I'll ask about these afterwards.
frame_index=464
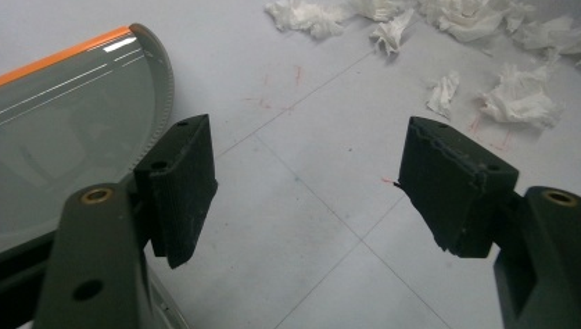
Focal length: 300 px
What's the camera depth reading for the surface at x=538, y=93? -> 0.204 metres
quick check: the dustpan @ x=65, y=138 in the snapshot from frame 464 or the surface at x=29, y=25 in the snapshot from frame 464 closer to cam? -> The dustpan @ x=65, y=138 in the snapshot from frame 464
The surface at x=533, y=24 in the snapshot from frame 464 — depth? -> 0.260 metres
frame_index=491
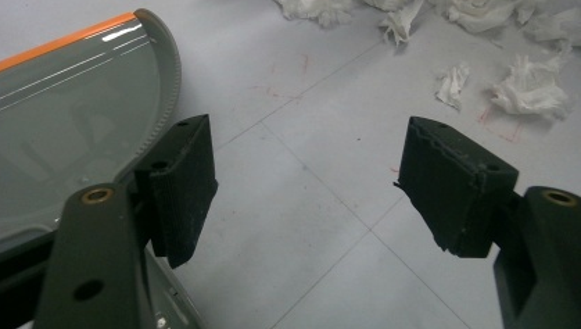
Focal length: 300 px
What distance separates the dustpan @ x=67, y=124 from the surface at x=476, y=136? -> 0.257 metres
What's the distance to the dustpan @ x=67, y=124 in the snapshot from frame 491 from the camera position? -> 0.181 metres
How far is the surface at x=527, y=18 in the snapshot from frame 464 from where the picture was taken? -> 0.265 metres
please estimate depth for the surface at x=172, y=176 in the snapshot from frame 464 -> 0.075 metres
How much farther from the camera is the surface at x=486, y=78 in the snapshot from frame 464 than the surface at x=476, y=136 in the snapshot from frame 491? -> 0.034 metres
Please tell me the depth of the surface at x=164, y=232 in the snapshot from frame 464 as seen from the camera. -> 0.080 metres
